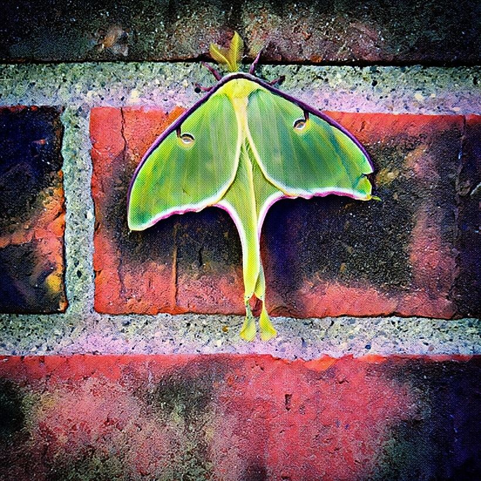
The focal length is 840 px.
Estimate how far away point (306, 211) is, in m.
0.242
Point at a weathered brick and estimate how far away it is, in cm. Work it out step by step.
Position in the image: (294, 231)
Edges: (97, 240), (455, 223)
Apparent span = √((455 - 97)² + (240 - 223)²) = 358 px
Physical span ≈ 10.4 cm
Distance from the camera = focal length × physical span / apparent span = 840 × 10.4 / 358 = 24.4 cm
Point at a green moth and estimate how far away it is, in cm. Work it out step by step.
Position in the image: (244, 163)
Edges: (127, 203), (345, 131)
Apparent span = √((345 - 127)² + (203 - 131)²) = 230 px
Physical span ≈ 6.4 cm
Distance from the camera = focal length × physical span / apparent span = 840 × 6.4 / 230 = 23.4 cm
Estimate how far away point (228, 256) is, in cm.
24.2
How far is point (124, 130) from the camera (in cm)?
23.9
